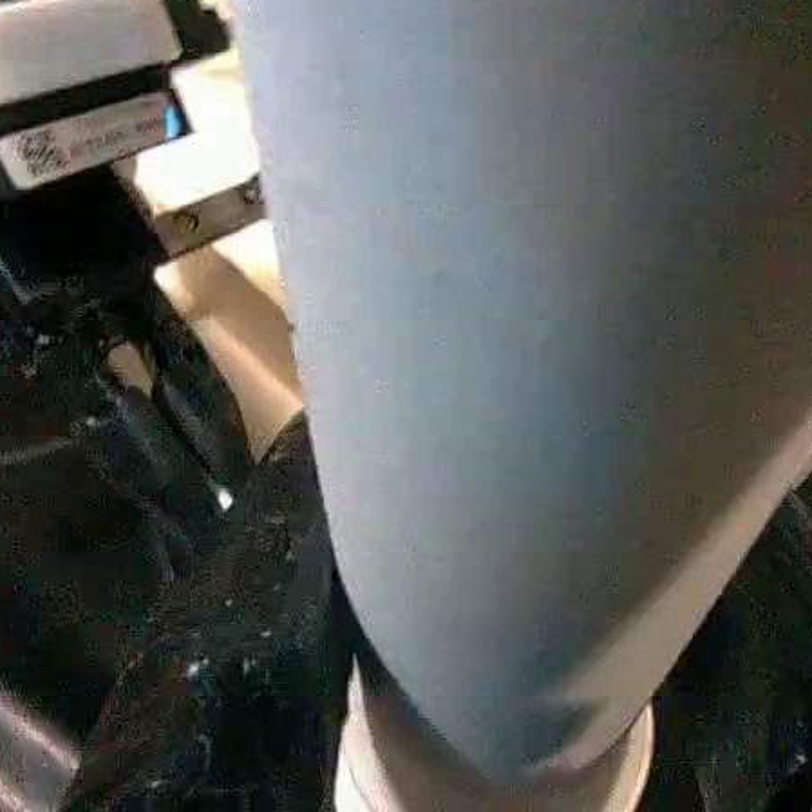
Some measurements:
* **max dimension of the label:** 35 millimeters
